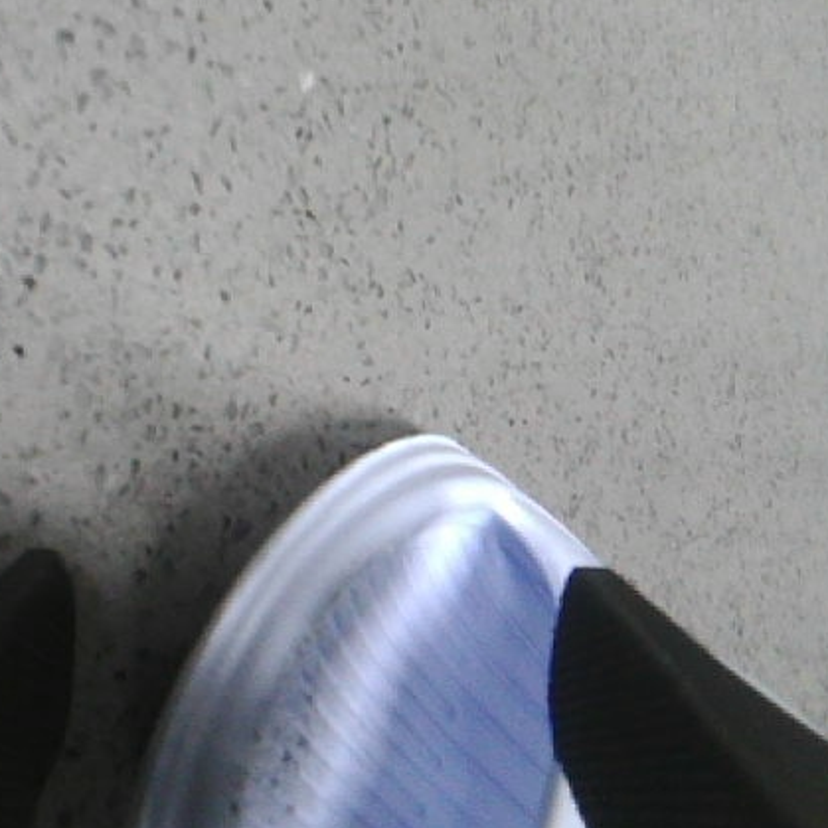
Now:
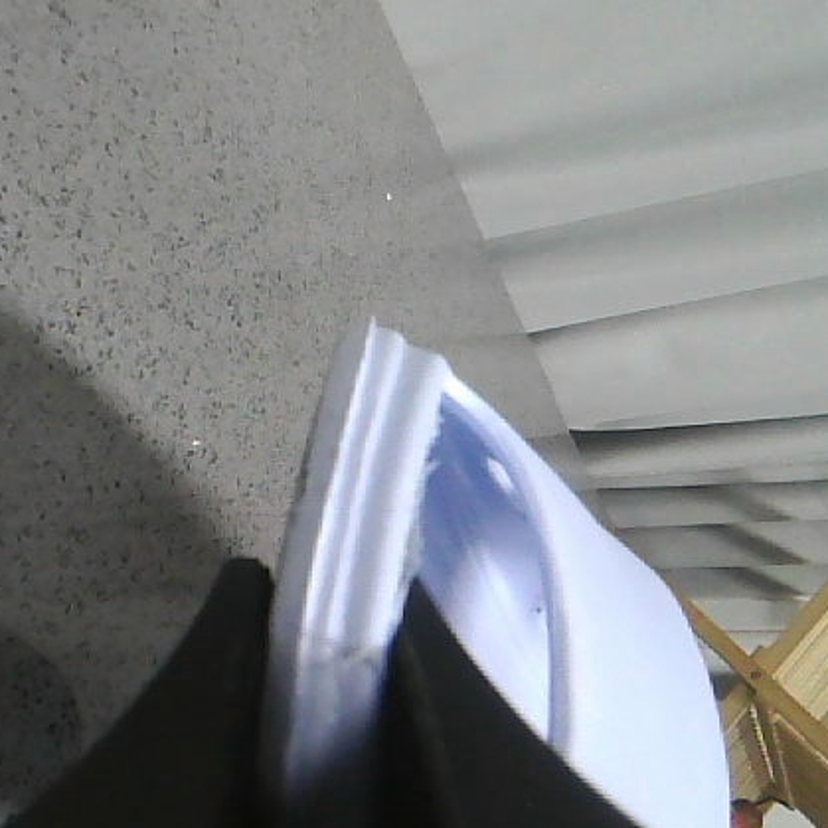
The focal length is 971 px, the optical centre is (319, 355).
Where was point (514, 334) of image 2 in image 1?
out of view
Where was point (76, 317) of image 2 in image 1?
hidden
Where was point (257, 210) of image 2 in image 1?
[774, 481]
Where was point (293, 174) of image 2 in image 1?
[817, 427]
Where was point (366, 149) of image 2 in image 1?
out of view
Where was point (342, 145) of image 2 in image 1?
out of view
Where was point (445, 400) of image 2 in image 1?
moved
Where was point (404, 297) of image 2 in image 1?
out of view
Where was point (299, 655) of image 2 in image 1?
moved
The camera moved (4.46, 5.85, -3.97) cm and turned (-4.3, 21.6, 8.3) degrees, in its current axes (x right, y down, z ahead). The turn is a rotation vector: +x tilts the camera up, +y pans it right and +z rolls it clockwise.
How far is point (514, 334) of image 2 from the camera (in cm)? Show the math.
In image 1: out of view, so can't triangulate
Depth by eye ≈ 75.5 cm
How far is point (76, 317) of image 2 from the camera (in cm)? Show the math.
In image 1: hidden, so can't triangulate
Depth by eye ≈ 26.5 cm
